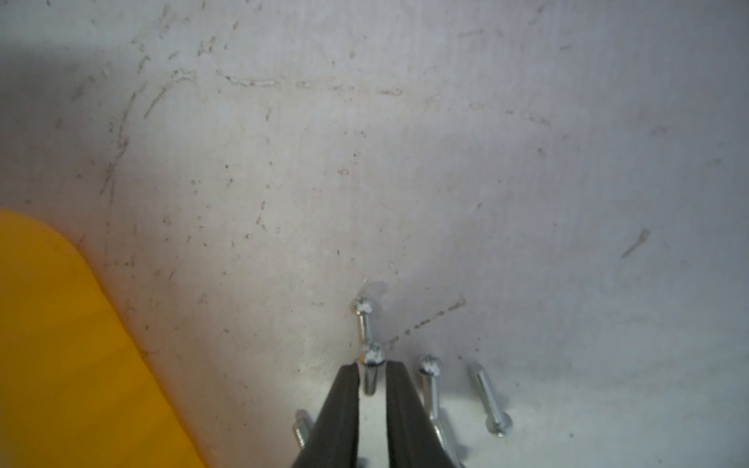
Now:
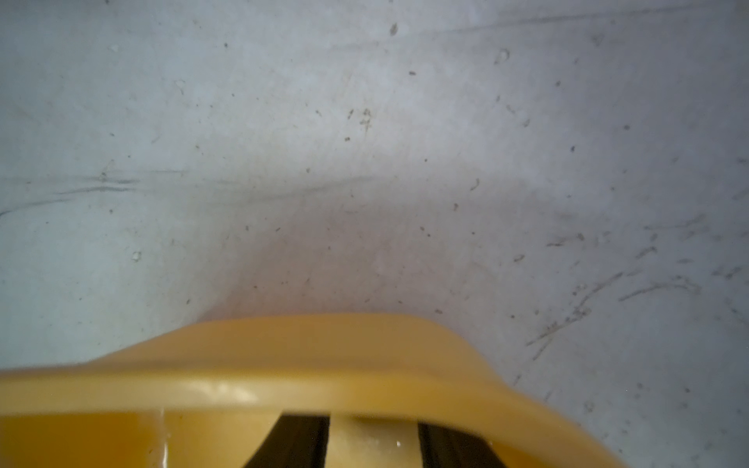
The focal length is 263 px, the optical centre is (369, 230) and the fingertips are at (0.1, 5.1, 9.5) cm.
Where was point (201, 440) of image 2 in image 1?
out of view
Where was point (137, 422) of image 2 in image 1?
out of view
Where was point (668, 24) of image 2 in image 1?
out of view
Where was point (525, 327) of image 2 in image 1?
[92, 179]
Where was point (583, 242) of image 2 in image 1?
[95, 82]
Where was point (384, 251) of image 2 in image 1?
out of view
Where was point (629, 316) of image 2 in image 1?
[158, 126]
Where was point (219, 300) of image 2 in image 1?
out of view
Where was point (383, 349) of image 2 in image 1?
out of view
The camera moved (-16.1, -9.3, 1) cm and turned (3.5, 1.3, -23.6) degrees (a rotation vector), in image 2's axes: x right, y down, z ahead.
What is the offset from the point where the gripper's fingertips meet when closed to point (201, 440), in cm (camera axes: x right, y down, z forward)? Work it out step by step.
Same point in image 1: out of view, so can't triangulate
Depth by eye ≈ 10.9 cm
Right of the camera ≈ -7.0 cm
Down from the camera ≈ 8.2 cm
From the fingertips = (right, down, depth) − fingertips = (-7.0, 8.2, 10.9) − (0.1, 5.1, 9.5) = (-7.1, 3.1, 1.4) cm
Would the fingertips close on that exact spot? no
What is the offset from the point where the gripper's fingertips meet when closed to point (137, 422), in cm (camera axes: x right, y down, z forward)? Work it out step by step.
Same point in image 1: out of view, so can't triangulate
Depth by eye ≈ 10.5 cm
Right of the camera ≈ -9.3 cm
Down from the camera ≈ 7.2 cm
From the fingertips = (right, down, depth) − fingertips = (-9.3, 7.2, 10.5) − (0.1, 5.1, 9.5) = (-9.4, 2.1, 1.0) cm
Would the fingertips close on that exact spot? no
